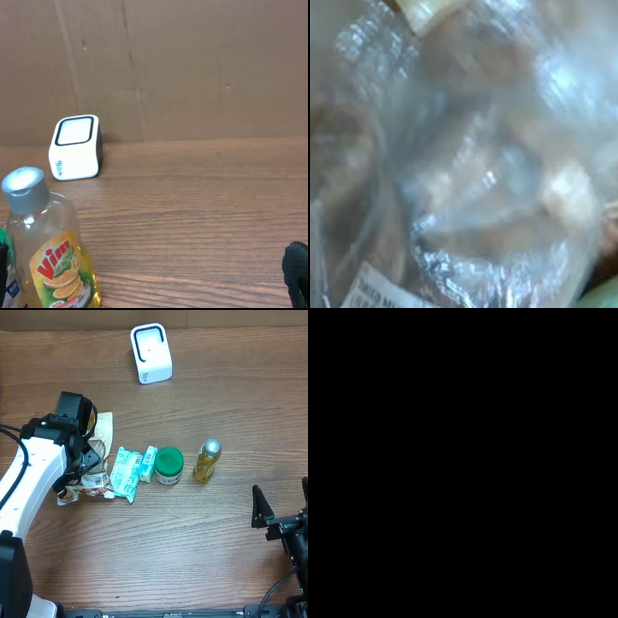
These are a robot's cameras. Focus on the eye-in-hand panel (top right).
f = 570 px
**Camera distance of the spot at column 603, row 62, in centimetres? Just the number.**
16.5

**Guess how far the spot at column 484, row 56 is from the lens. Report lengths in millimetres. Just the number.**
151

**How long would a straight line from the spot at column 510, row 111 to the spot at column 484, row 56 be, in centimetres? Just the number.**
1.5

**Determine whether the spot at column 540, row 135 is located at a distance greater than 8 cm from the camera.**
yes

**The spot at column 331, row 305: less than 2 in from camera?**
no

